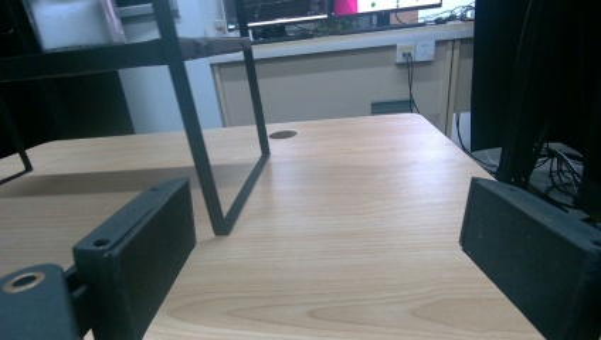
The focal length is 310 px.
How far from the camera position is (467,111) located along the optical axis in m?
1.56

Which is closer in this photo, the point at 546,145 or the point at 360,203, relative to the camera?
the point at 360,203

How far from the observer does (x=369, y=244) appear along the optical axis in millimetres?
235

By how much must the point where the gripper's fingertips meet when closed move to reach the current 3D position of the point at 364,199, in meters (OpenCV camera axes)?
(0.055, 0.022, 0.190)

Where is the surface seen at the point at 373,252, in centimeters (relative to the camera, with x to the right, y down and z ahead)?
(5.4, 6.1, 22.5)

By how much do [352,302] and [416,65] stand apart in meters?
1.54

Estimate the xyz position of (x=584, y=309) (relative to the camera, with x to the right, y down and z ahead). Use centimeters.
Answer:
(5.6, 2.8, 6.1)

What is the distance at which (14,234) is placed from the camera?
312mm

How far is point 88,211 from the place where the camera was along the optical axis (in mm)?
344

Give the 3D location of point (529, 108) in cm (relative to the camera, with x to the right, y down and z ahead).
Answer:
(90.0, -24.1, 119.9)

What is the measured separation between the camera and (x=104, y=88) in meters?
1.51

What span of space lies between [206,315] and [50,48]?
0.23 metres

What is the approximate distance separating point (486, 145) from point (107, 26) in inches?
58.19

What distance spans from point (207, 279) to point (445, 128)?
1.63 meters

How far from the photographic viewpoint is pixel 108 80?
1499mm

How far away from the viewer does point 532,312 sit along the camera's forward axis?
0.235 feet

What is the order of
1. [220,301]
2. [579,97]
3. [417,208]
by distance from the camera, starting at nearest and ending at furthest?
[220,301] → [417,208] → [579,97]

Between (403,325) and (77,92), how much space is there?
1.84 meters

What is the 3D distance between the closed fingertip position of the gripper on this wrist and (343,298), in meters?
0.11

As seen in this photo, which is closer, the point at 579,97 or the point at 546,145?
the point at 579,97

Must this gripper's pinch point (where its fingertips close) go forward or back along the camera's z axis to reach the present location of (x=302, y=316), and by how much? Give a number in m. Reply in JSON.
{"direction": "forward", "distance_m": 0.067}

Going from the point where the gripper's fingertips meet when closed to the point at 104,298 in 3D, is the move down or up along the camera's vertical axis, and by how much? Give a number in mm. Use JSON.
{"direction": "down", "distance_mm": 19}

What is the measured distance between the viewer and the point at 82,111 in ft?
5.08

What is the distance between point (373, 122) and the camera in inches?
22.54

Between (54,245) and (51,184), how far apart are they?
21.2 centimetres

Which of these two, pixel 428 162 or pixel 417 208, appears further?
pixel 428 162

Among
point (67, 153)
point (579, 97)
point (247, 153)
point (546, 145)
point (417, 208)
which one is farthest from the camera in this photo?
point (546, 145)
